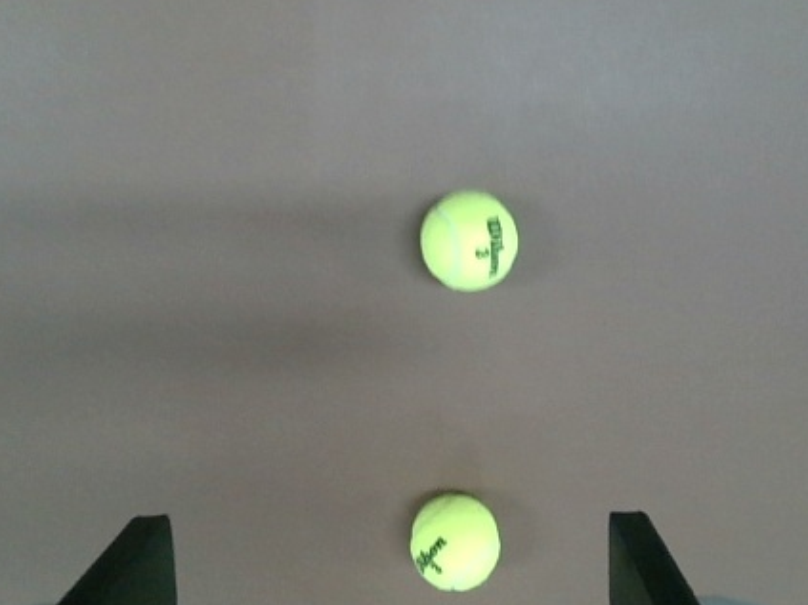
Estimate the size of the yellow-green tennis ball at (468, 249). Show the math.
Physical size ≈ 6.8 cm
Endpoints: (468, 191), (468, 291)
Size in the image = 291 − 191 = 100 px
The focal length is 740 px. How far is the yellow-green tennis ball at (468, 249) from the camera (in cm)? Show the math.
Depth = focal length × physical size / size in the image = 740 × 6.8 / 100 = 50.3 cm
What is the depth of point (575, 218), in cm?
55.0
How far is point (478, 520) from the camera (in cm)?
55.1
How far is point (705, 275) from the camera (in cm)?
55.9
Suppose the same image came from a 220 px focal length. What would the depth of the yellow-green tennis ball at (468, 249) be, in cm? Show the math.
Depth = focal length × physical size / size in the image = 220 × 6.8 / 100 = 15.0 cm
